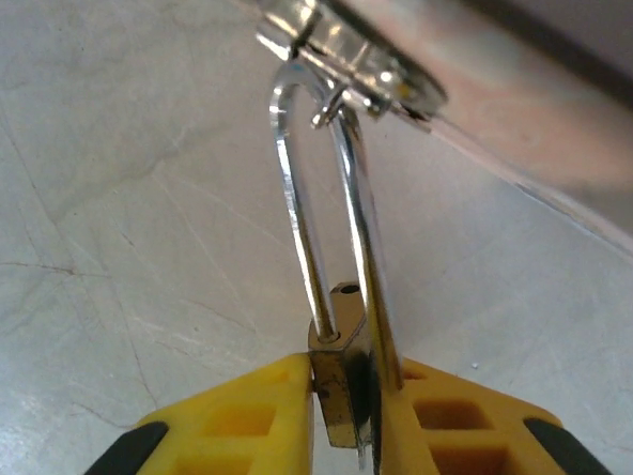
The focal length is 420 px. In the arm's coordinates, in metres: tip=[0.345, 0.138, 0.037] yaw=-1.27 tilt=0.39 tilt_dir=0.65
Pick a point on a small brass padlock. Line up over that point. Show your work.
Small brass padlock: pixel (348, 389)
Going straight down, the gripper lands at: (343, 378)
Gap right in the image ≈ 0.002 m
Gap up in the image ≈ 0.002 m
Image right, in the arm's axes = (cos(yaw), sin(yaw)) = (cos(-1.27), sin(-1.27)) = (0.296, -0.955)
Image up, in the arm's axes = (-sin(yaw), cos(yaw)) = (0.955, 0.296)
Move = gap right × image right + gap up × image up = 0.002 × (0.296, -0.955) + 0.002 × (0.955, 0.296) = (0.003, -0.001) m
Target = tip + move = (0.345, 0.138) + (0.003, -0.001) = (0.348, 0.137) m
Distance to move = √(0.003² + (-0.001)²) = 0.003 m
Lined up before moving (within 0.02 m)? 0.003 < 0.02, so yes
